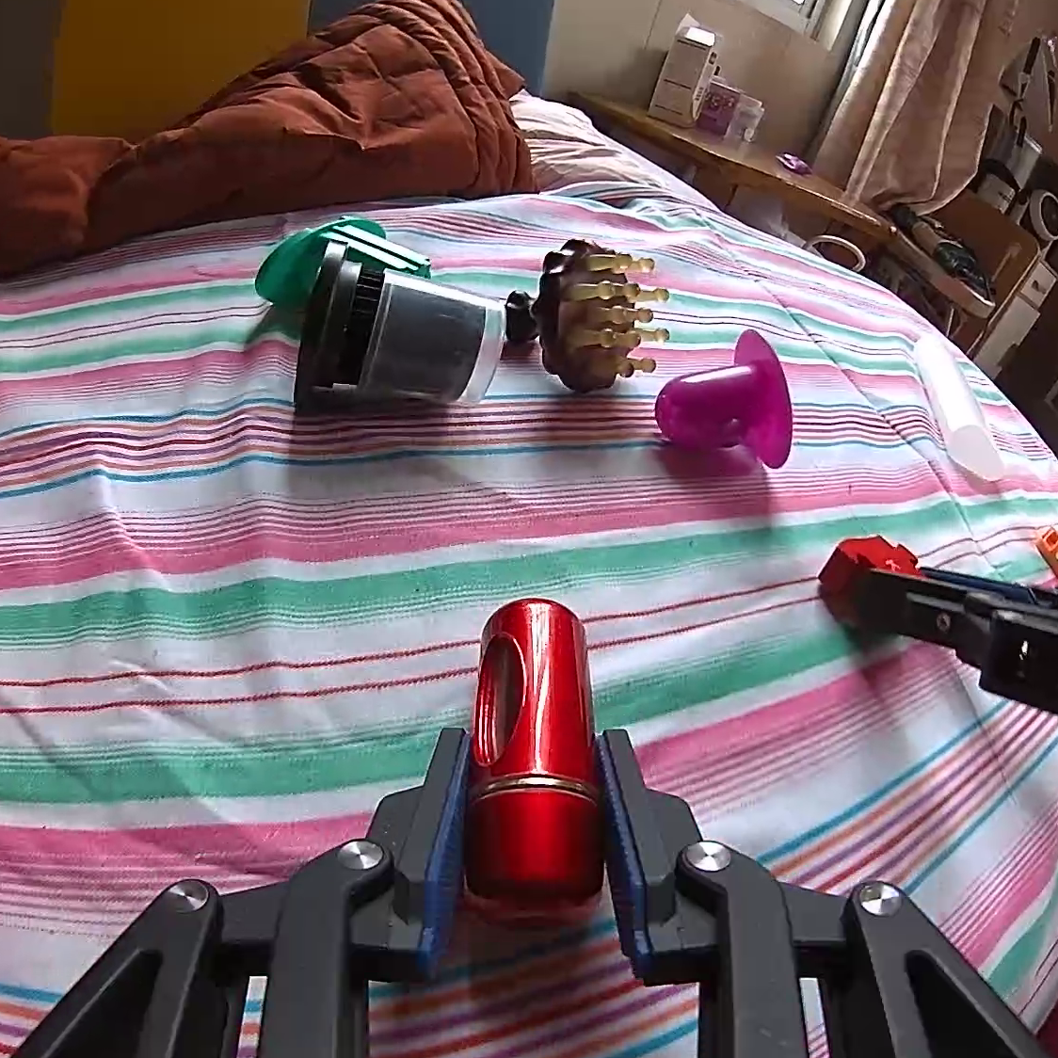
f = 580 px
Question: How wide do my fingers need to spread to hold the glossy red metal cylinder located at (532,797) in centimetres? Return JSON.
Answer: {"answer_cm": 2.3}

